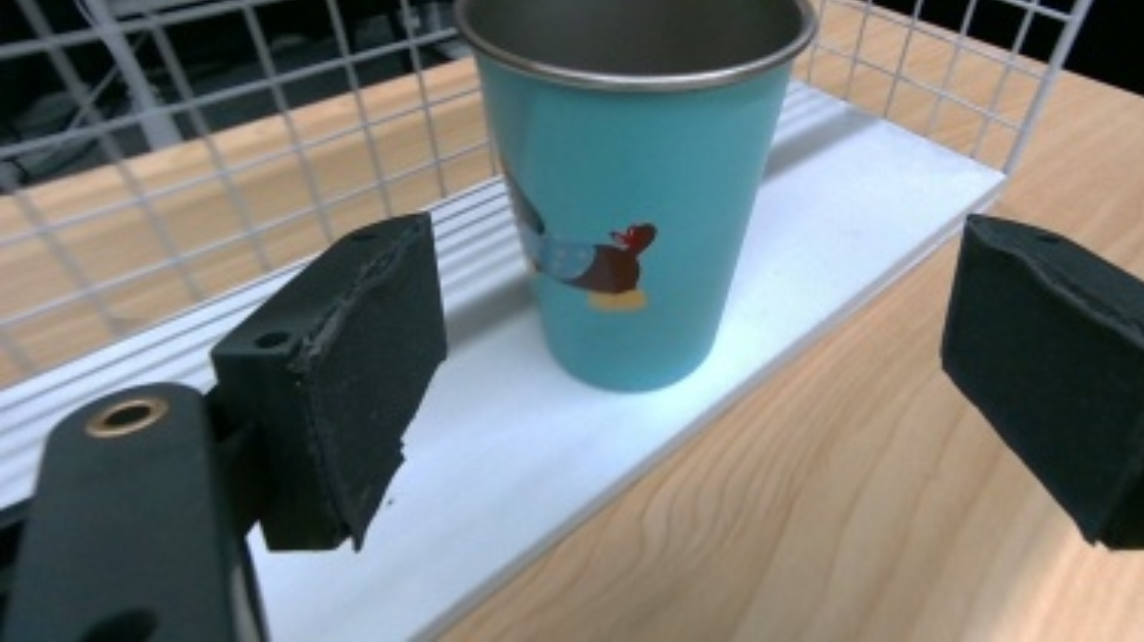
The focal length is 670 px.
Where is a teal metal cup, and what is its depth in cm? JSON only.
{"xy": [637, 44], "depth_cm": 20.1}
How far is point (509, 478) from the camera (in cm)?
18.9
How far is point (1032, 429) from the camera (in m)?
0.08
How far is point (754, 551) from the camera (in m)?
0.19
